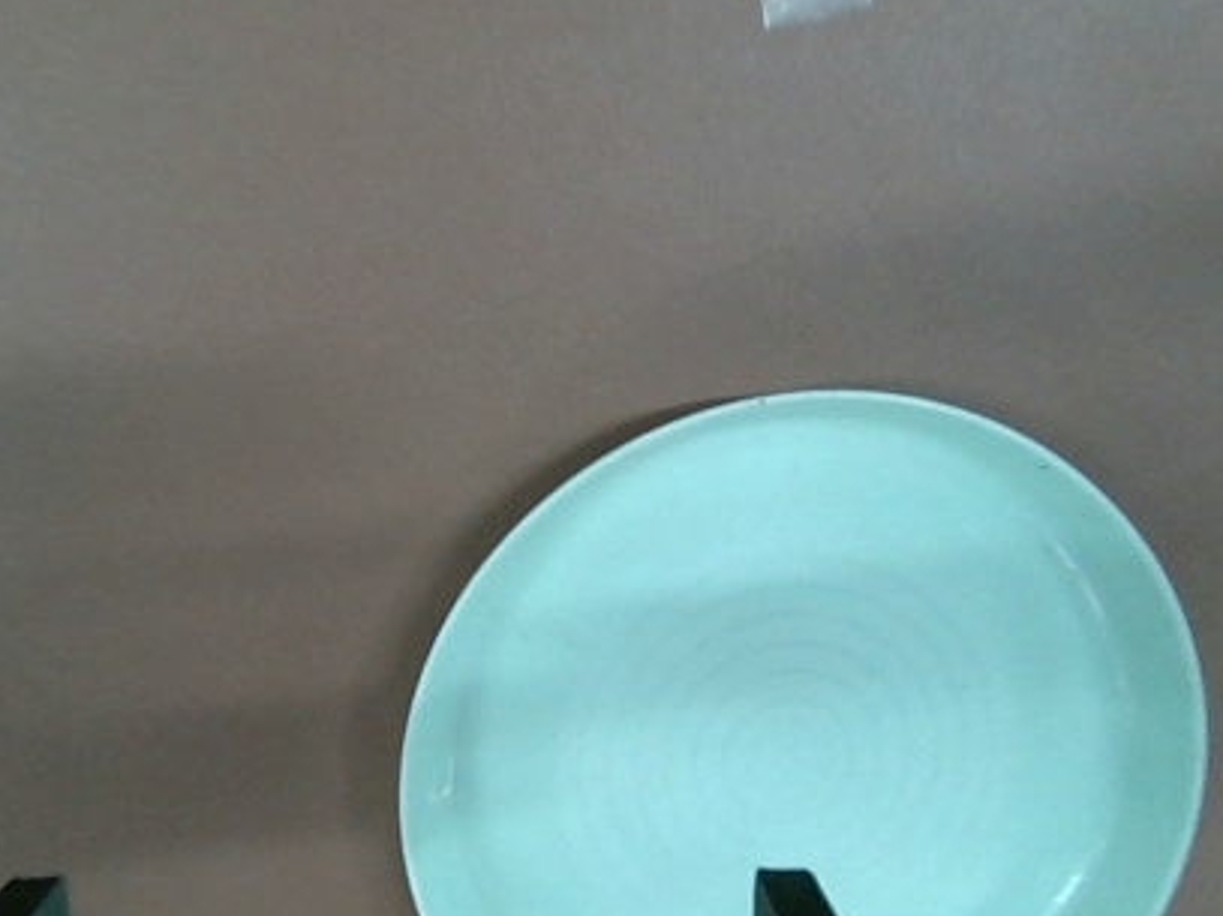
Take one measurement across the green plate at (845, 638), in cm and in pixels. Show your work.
True size ≈ 18.6 cm
Opposite edges: (410, 872), (1189, 637)
Size in the image = √((1189 - 410)² + (872 - 637)²) = 814 px
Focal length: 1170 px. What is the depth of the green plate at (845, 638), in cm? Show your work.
Depth = focal length · true size / size in the image = 1170 · 18.6 / 814 = 26.7 cm
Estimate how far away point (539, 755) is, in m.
0.27
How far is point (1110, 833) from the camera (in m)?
0.28
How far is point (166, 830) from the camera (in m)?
0.27
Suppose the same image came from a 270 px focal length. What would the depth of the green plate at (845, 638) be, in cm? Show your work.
Depth = focal length · true size / size in the image = 270 · 18.6 / 814 = 6.2 cm
